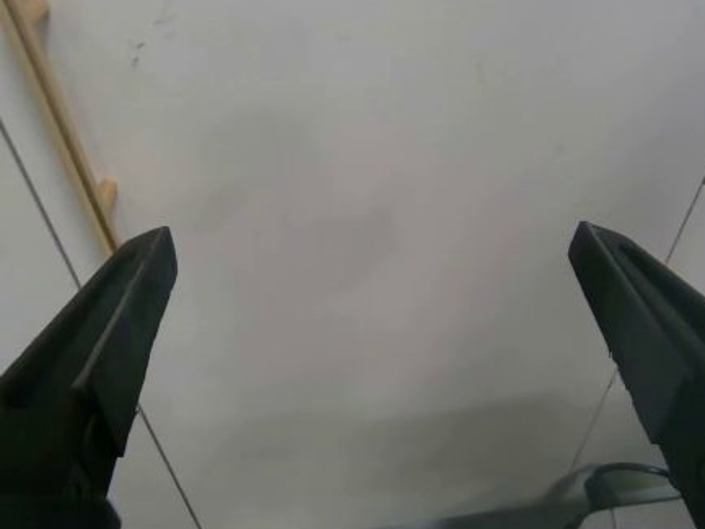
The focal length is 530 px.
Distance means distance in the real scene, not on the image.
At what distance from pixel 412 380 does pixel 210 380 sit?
0.159 meters

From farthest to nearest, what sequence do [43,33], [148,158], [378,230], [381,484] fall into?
[381,484] > [378,230] > [148,158] > [43,33]

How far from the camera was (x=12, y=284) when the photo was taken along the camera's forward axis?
0.995 feet

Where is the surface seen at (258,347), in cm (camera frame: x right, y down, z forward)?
(-6.7, 6.0, 37.4)

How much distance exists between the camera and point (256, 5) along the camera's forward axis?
0.229m

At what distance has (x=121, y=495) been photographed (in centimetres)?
48.1

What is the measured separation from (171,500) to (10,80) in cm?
41.2

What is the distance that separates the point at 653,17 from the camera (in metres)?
0.262

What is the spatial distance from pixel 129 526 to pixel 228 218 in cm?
40.1

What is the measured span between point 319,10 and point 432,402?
330 mm

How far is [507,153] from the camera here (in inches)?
11.84

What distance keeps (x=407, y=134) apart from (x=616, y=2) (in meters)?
0.116

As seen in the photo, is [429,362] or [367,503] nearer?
[429,362]

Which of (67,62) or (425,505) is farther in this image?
(425,505)

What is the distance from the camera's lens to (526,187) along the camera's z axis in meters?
0.318

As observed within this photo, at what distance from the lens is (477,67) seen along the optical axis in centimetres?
26.5

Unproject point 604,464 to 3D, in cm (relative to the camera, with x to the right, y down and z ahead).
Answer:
(27.8, 22.1, 58.0)

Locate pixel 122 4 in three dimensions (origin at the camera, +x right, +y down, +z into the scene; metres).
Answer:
(-0.098, -0.111, 0.220)

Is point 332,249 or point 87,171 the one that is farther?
point 332,249

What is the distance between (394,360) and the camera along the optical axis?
16.04 inches

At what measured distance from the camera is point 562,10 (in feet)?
0.828

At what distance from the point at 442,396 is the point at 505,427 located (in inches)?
3.70

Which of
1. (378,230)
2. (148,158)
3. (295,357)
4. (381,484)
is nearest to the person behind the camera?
(148,158)
